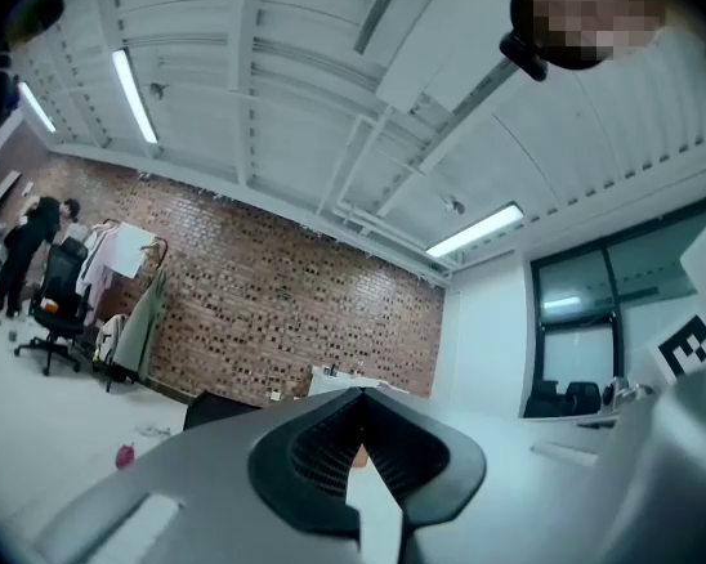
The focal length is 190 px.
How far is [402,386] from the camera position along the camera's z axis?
7.841 ft

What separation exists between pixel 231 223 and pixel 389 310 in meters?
2.335

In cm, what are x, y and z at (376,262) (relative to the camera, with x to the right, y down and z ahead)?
(33.7, -28.7, 273.9)

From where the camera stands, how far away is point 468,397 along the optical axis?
1952 mm

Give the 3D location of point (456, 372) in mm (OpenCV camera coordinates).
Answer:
(1412, 1223, 2275)

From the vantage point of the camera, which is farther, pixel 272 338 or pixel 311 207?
pixel 311 207

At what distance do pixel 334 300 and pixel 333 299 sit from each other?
22 millimetres

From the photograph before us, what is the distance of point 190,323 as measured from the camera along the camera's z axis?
1704 millimetres

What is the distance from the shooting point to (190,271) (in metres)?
1.827

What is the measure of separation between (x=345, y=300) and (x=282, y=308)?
770 mm

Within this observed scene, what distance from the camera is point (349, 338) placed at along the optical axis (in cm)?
230.8

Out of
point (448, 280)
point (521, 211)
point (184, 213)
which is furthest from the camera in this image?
point (448, 280)

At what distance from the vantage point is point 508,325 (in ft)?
6.126

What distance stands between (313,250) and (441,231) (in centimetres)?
171.8

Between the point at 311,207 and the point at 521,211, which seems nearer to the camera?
the point at 521,211

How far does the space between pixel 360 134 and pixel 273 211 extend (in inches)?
54.91

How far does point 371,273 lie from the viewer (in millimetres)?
2656

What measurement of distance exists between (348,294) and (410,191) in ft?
4.719

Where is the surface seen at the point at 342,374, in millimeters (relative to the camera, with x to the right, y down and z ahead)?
(-133, 1084, 2131)

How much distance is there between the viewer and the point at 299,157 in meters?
1.989

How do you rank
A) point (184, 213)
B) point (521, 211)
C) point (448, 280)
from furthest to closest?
point (448, 280) > point (184, 213) > point (521, 211)

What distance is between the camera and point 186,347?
1.628 m

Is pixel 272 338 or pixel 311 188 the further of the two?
pixel 311 188
